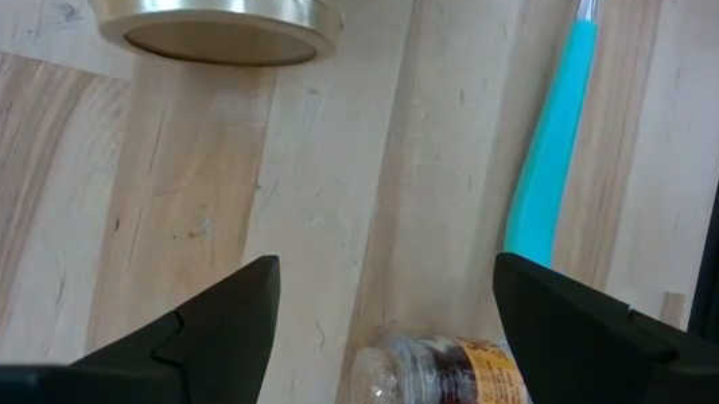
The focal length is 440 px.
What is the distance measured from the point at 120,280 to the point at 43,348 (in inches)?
1.16

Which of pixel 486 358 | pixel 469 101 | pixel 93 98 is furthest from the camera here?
pixel 469 101

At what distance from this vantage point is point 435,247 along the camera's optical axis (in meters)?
0.17

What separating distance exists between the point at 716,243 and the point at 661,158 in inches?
2.42

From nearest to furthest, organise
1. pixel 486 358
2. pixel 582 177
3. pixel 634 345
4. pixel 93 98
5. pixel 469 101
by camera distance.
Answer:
pixel 634 345 < pixel 93 98 < pixel 486 358 < pixel 469 101 < pixel 582 177

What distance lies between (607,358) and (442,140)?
11.2cm

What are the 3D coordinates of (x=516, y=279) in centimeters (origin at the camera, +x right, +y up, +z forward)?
(3.4, -1.7, 9.5)

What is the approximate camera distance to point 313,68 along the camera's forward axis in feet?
0.49

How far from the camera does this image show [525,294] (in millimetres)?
92

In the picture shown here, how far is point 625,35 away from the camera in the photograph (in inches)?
7.68

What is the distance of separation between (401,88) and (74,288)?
128mm

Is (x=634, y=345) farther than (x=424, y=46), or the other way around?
(x=424, y=46)

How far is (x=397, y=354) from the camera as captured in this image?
147 mm

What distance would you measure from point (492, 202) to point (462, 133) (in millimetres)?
31

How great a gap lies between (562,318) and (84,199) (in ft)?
0.43

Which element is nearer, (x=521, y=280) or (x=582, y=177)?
(x=521, y=280)

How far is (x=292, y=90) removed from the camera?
0.486ft

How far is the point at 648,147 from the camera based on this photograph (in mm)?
207

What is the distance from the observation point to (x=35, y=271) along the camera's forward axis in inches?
5.04

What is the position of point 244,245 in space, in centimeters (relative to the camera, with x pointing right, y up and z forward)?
(-3.9, -1.5, 14.8)

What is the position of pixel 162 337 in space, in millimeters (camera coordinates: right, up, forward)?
(-30, -20, 65)

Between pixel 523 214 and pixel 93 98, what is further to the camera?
pixel 523 214

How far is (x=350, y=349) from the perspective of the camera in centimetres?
16.6
